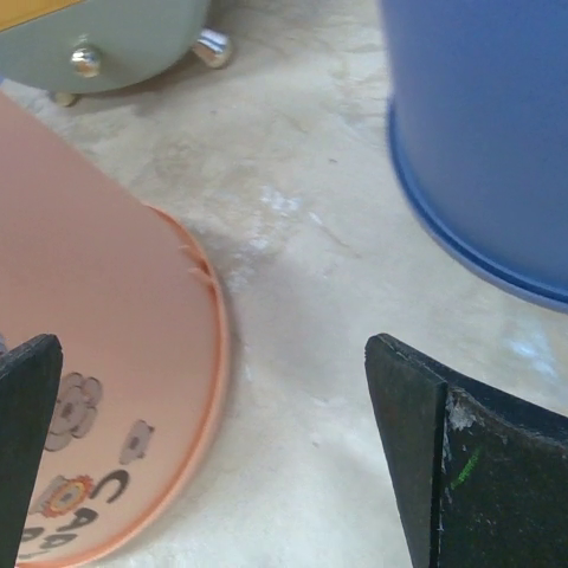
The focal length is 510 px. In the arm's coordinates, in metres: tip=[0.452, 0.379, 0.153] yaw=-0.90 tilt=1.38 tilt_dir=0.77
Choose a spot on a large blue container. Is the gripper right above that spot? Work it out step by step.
Large blue container: pixel (552, 105)
Spot straight below the gripper: (332, 429)
Gap right in the picture ≈ 0.102 m
Gap up in the picture ≈ 0.057 m
Picture right, in the arm's axes = (cos(yaw), sin(yaw)) = (cos(-0.90), sin(-0.90)) = (0.622, -0.783)
Picture up, in the arm's axes = (-sin(yaw), cos(yaw)) = (0.783, 0.622)
Move = gap right × picture right + gap up × picture up = 0.102 × (0.622, -0.783) + 0.057 × (0.783, 0.622) = (0.108, -0.044) m
New position = tip + move = (0.452, 0.379) + (0.108, -0.044) = (0.560, 0.335) m
Distance to move = √(0.108² + (-0.044)²) = 0.117 m
Lined up (within 0.02 m)? 0.117 ≥ 0.02, so no
